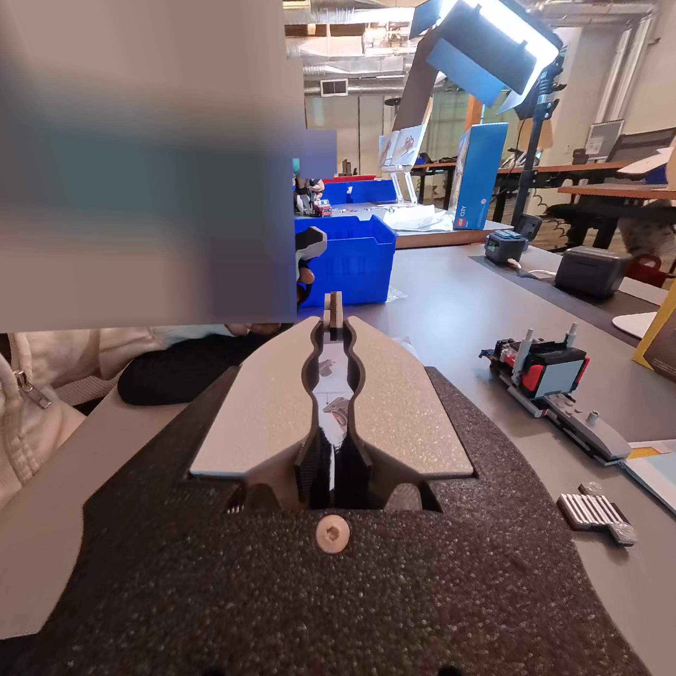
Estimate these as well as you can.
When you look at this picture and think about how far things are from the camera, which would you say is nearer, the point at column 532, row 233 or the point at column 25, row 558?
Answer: point at column 25, row 558
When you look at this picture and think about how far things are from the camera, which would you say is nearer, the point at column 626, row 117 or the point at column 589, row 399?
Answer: point at column 589, row 399
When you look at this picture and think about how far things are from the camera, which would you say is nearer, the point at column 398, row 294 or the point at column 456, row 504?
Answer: point at column 456, row 504
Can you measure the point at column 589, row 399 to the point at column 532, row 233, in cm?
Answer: 43.0
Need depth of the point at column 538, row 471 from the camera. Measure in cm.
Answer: 19.4
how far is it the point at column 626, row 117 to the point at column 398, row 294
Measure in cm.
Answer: 609.8
